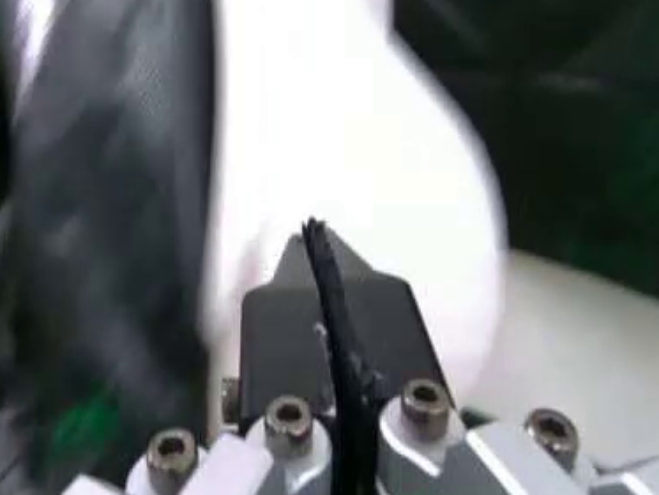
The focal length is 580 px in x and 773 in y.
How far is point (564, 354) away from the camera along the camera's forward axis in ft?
1.719

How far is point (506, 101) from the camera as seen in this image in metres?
0.450

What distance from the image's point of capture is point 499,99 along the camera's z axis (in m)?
0.452

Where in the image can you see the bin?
[331,170]

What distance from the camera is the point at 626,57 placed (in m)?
0.406

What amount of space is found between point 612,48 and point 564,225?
0.102m

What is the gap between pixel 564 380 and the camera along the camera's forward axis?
1.743 ft

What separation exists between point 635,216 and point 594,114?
62 mm

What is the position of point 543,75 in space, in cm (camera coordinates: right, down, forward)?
(15.0, -9.2, 43.3)

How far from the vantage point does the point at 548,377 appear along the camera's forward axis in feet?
1.768

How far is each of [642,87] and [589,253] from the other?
0.098 metres

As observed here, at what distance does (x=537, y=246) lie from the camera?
478 millimetres

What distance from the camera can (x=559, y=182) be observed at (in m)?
0.452

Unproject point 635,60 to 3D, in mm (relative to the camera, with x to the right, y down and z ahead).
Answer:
(198, -91, 405)

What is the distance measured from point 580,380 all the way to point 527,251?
10.9cm
